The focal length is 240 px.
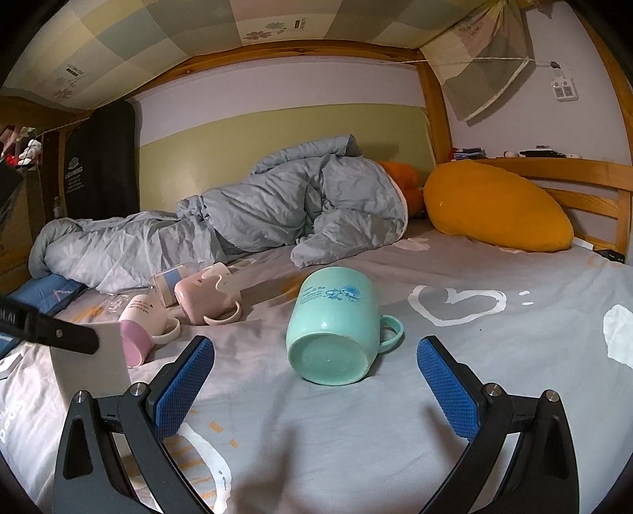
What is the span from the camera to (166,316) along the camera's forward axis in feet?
1.107

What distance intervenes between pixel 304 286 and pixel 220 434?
0.535ft

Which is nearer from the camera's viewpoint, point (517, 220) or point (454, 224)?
point (517, 220)

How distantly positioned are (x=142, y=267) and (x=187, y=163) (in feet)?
1.897

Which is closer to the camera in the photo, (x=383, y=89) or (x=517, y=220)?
(x=517, y=220)

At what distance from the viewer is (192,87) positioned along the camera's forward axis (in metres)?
0.767

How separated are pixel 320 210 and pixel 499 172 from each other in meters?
0.572

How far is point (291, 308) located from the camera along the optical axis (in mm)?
356

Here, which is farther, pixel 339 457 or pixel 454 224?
pixel 454 224

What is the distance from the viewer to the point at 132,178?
82.0cm

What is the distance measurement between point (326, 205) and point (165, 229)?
1.696 feet

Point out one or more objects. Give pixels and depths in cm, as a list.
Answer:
- crumpled grey duvet (237, 222): 65.1 cm
- orange pillow (499, 206): 45.5 cm
- mint green cup (336, 328): 18.1 cm

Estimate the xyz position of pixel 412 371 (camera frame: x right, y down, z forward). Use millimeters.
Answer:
(87, 95, 193)

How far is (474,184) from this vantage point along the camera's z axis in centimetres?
52.0

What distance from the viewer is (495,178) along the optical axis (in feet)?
1.551

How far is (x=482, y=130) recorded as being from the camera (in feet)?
2.450

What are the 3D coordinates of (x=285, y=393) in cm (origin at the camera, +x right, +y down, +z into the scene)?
(-2.8, 11.5, 19.9)

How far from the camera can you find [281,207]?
702mm
